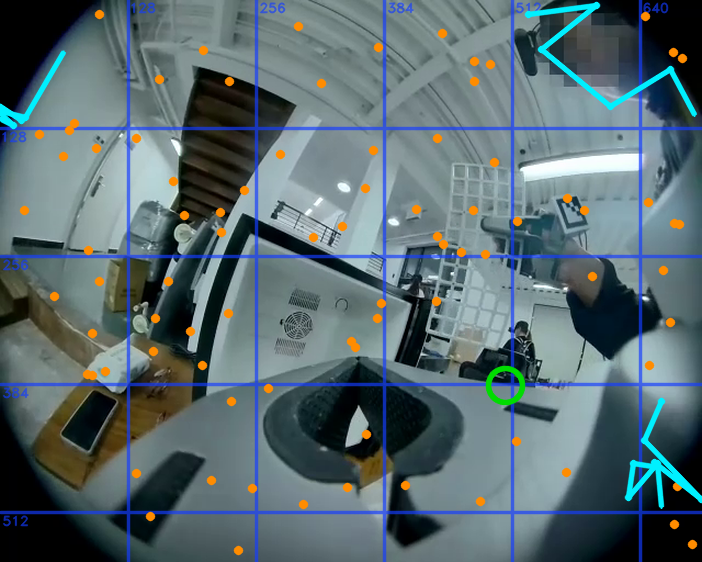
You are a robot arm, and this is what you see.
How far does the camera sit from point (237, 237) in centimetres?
20

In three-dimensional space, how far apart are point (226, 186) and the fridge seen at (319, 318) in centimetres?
275

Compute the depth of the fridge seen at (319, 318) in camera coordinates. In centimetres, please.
51

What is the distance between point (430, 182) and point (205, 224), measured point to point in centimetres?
234

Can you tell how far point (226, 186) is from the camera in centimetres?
194

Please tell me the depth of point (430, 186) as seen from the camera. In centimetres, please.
183

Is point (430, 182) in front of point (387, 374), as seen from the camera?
No

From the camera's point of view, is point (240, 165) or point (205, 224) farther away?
point (240, 165)

